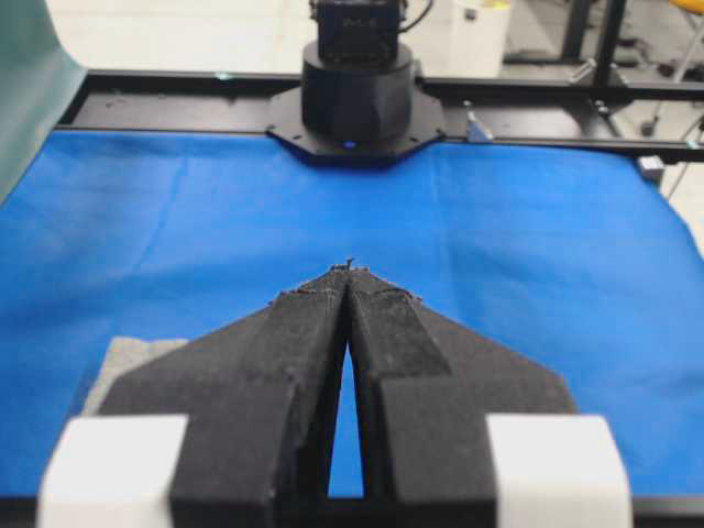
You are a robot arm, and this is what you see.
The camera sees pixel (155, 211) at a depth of 67.8 cm.
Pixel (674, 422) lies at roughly 8.5 cm from the camera.
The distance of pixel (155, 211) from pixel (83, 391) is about 59.0 cm.
